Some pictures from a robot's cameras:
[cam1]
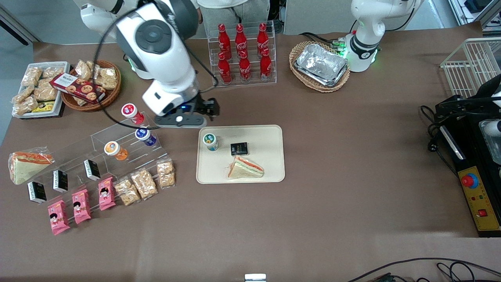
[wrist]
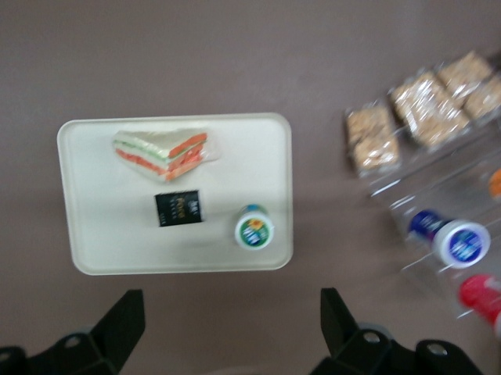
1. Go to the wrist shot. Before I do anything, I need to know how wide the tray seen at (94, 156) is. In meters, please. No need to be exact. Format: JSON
{"answer_m": 0.27}
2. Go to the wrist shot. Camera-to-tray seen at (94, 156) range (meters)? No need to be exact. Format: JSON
{"answer_m": 0.50}
